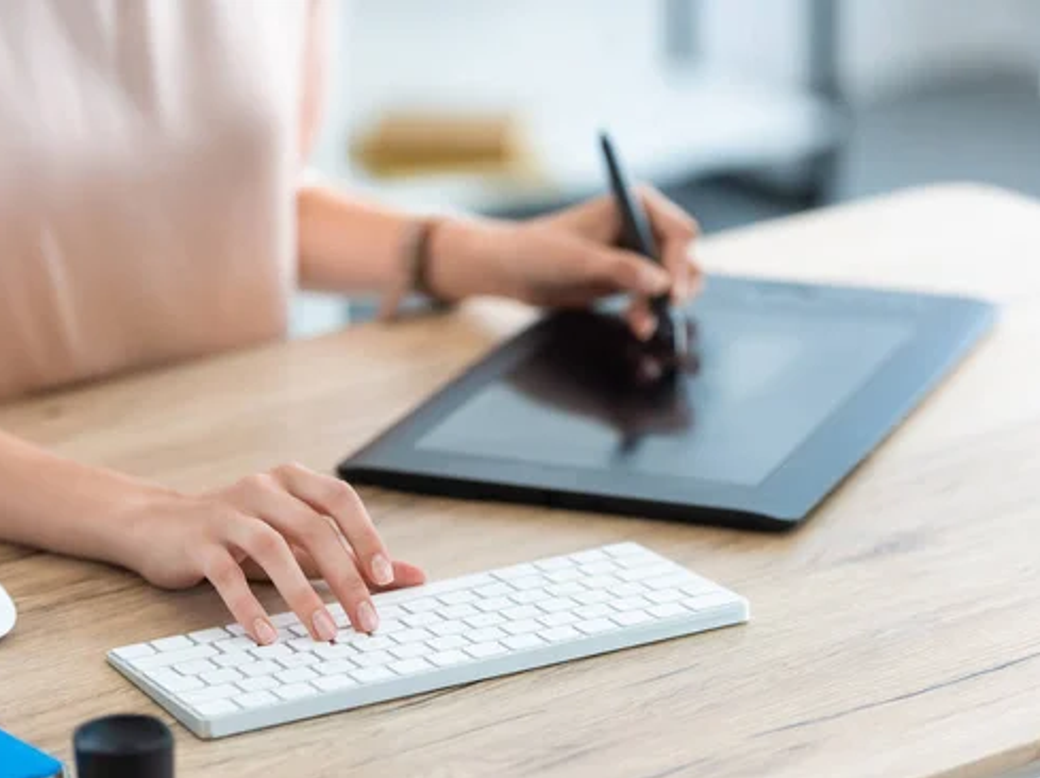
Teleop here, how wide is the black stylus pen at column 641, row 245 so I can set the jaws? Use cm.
1.5cm
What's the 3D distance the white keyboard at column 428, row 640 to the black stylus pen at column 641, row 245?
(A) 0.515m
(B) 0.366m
(A)
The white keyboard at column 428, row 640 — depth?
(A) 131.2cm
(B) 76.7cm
(A)
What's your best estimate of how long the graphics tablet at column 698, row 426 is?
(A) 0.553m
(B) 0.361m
(B)
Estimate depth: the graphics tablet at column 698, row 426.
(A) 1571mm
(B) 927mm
(A)
